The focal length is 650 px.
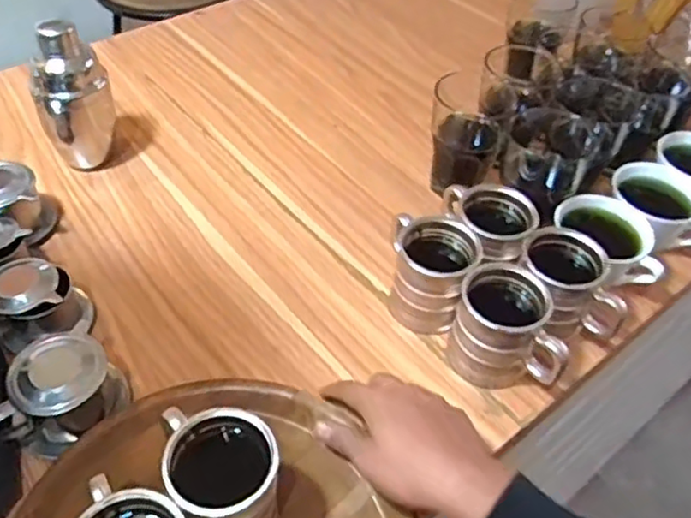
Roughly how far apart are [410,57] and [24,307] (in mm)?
646

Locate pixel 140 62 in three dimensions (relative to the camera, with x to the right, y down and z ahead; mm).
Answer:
(-297, -284, 925)

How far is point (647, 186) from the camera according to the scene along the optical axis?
0.74m

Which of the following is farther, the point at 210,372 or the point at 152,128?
the point at 152,128

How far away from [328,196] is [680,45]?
0.57 metres

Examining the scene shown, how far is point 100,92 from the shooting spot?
714 millimetres

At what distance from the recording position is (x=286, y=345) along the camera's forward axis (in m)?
0.62

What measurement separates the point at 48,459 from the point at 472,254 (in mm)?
401

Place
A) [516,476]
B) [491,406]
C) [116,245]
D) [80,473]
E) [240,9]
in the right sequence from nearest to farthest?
[516,476] < [80,473] < [491,406] < [116,245] < [240,9]

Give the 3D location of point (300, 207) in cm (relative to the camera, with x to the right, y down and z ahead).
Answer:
(-5.2, -5.9, 74.3)

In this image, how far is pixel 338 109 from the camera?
87.5 centimetres

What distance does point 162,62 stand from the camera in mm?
927

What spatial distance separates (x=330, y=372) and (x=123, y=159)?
0.39 metres

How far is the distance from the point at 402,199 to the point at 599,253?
0.23 meters

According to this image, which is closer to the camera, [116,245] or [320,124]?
[116,245]

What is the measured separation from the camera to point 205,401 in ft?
1.79

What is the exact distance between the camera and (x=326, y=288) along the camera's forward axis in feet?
2.19

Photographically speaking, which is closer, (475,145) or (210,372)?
(210,372)

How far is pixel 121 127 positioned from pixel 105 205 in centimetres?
13.1

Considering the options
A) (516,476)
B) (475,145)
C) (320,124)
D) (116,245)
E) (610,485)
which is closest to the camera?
(516,476)

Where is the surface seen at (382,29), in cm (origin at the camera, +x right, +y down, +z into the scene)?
(5.8, -36.4, 101.7)

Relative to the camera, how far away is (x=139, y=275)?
0.66 metres

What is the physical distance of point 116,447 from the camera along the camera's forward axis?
1.726ft
